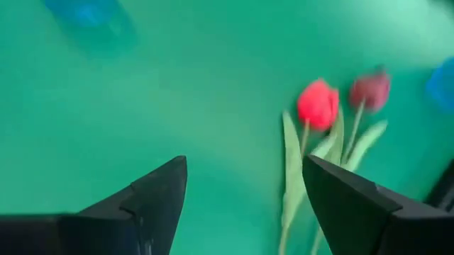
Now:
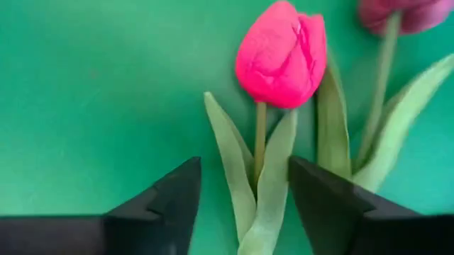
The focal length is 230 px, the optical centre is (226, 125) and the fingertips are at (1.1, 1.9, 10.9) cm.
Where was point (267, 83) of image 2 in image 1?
[313, 112]
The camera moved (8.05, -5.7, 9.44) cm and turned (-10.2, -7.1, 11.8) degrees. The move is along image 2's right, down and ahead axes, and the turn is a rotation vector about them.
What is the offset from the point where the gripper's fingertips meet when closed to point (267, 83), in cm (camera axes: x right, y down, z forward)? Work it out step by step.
Match in image 1: (313, 112)
Lens distortion: small
With the camera's turn undone = (313, 112) rotated by (10.2, 7.1, -11.8) degrees = (342, 46)
Disparity in x = 342 - 267 = 75 px
Pixels from centre = 342 - 226 = 116 px
Depth = (focal length * move right - pixels from centre * move ahead) / disparity = (230 * 8.05 - 116 * 9.44) / 75 = (1851.5 - 1095.04) / 75 = 756.46 / 75 = 10.1 cm
Right of the camera = (x - centre x) * depth / focal length = (267 - 226) * 10.1 / 230 = 1.8 cm
Down from the camera = (y - centre y) * depth / focal length = (83 - 125) * 10.1 / 230 = -1.8 cm
Offset = (right, down, depth) - fingertips = (1.8, -1.8, 10.1) - (1.1, 1.9, 10.9) = (0.7, -3.7, -0.8) cm
Between the fingers? no
